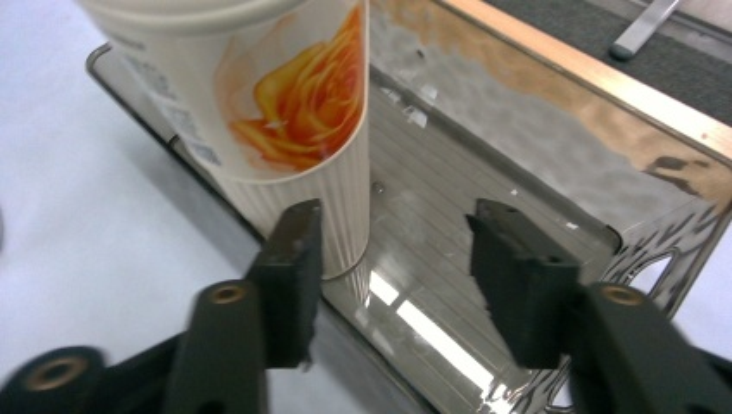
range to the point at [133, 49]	3.3in
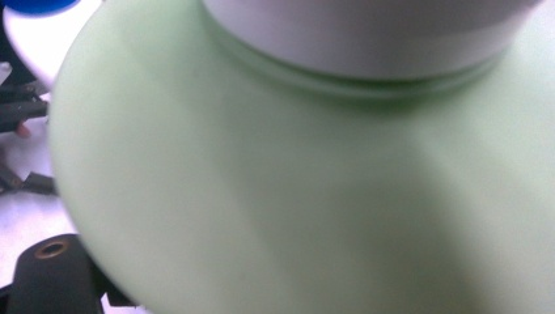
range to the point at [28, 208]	12.0in
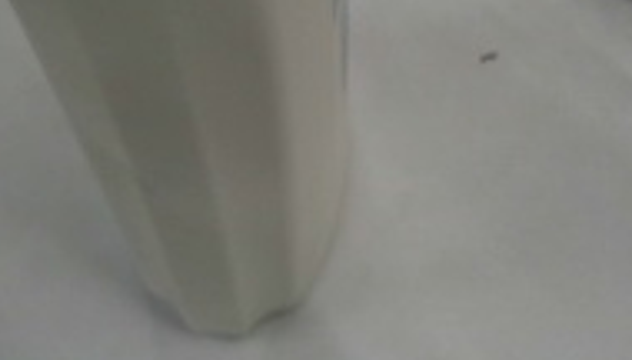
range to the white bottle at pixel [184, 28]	4.1in
